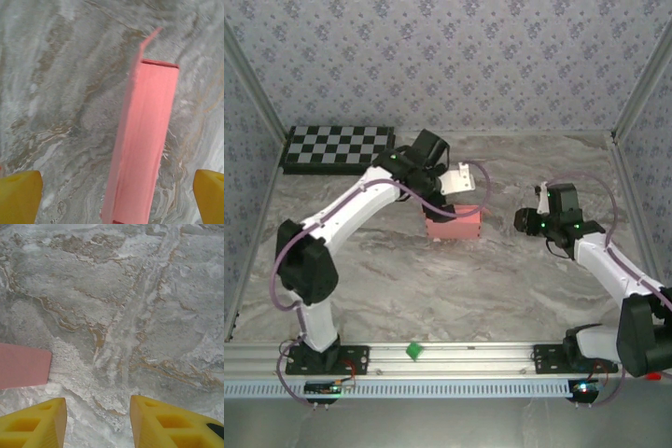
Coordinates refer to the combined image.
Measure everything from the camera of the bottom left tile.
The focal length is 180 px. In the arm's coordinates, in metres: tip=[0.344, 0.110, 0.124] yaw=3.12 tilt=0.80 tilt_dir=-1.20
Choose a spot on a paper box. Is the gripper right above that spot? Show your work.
Paper box: pixel (2, 364)
Going straight down, the gripper lands at: (136, 396)
Gap right in the image ≈ -0.104 m
Gap up in the image ≈ 0.031 m
Image right, in the arm's axes = (cos(yaw), sin(yaw)) = (cos(3.12), sin(3.12)) = (-1.000, 0.022)
Image up, in the arm's axes = (-sin(yaw), cos(yaw)) = (-0.022, -1.000)
Move = gap right × image right + gap up × image up = -0.104 × (-1.000, 0.022) + 0.031 × (-0.022, -1.000) = (0.103, -0.033) m
Goal = tip + move = (0.344, 0.110) + (0.103, -0.033) = (0.447, 0.077) m
Length of the move = √(0.103² + (-0.033)²) = 0.108 m
Lined up (within 0.02 m)? 0.108 ≥ 0.02, so no
